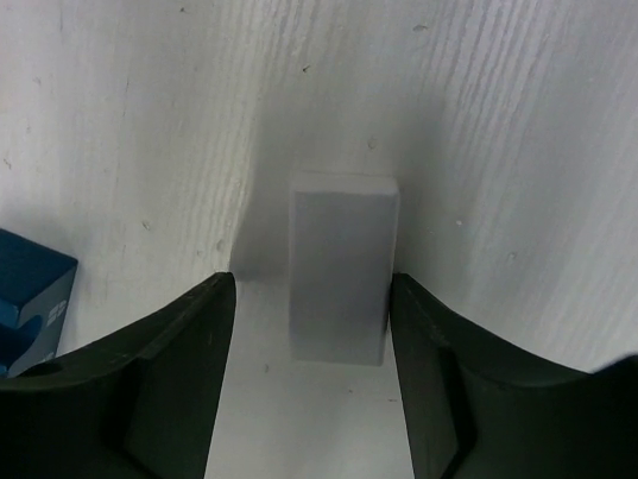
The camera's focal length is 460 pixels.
- the point at <265, 12> further from lens than the point at <99, 428>
(yes/no)
= Yes.
- the point at <160, 472> further from lens than the point at <389, 180>
(yes/no)
= No.
- What's the camera's distance to the point at <208, 113>? [mm] Just the number.
= 138
- Checking: how far is the point at <338, 206> from my camera right now? [mm] Just the number.
= 133
- The point at <229, 25> — depth? [mm] Just the number.
= 126
- How far from the point at <229, 25> is the point at <389, 180>? [mm] Just the number.
= 62
